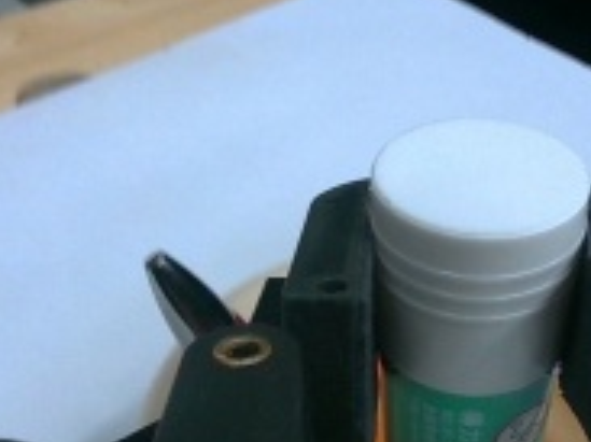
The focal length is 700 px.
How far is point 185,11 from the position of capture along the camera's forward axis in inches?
17.82

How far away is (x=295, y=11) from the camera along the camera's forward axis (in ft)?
1.421

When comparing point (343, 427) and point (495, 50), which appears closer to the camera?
point (343, 427)

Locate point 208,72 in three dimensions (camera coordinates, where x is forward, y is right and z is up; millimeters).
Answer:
(371, -43, 76)

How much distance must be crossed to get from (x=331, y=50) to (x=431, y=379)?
0.342m

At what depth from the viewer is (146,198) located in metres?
0.299

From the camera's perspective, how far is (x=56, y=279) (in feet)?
0.865

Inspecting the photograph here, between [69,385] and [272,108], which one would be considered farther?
[272,108]

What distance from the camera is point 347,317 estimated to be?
7.3 cm

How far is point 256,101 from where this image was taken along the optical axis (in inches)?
14.16

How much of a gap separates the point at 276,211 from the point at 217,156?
42mm

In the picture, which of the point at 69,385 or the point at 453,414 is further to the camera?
the point at 69,385

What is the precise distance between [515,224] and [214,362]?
0.033 meters

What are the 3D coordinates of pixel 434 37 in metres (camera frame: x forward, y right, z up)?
(0.437, 0.088, 0.117)

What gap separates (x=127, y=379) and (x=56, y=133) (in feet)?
0.432

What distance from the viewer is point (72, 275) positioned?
0.266 meters

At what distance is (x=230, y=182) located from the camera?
1.028 ft
